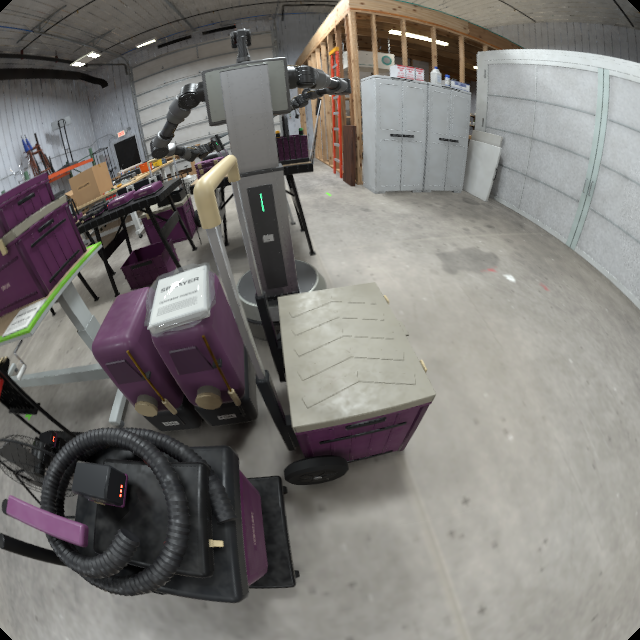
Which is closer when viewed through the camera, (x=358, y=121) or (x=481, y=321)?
(x=481, y=321)

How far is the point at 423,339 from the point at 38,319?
1.831 meters

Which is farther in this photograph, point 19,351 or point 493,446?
point 19,351

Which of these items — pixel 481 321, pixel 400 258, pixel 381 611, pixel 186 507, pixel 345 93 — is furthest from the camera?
pixel 400 258

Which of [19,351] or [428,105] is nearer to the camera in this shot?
[19,351]

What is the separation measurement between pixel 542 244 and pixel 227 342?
343.5cm

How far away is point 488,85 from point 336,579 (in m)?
5.592

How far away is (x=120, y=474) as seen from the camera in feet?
1.234

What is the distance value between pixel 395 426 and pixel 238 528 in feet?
1.770

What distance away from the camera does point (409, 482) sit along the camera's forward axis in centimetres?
87.8

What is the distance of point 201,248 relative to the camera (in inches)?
99.02

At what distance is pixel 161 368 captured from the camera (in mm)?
866

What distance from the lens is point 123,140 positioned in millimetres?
5987

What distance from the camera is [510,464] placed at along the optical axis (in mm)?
840

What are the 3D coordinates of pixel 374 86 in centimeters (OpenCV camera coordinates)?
(68.3, -292.5, 240.5)

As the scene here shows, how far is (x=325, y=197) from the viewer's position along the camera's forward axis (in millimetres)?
3408

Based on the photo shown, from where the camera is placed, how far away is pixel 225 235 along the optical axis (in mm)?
2404

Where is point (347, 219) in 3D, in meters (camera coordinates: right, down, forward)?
(0.297, -1.087, 2.748)

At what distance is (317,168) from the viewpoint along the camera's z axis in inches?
201.73

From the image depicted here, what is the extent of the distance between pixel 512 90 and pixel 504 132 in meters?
0.732

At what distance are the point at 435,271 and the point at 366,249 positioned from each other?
24.44 inches

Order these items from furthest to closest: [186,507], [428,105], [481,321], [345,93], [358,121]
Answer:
1. [358,121]
2. [428,105]
3. [481,321]
4. [345,93]
5. [186,507]

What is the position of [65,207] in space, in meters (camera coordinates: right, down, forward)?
(-1.208, -0.534, 0.777)
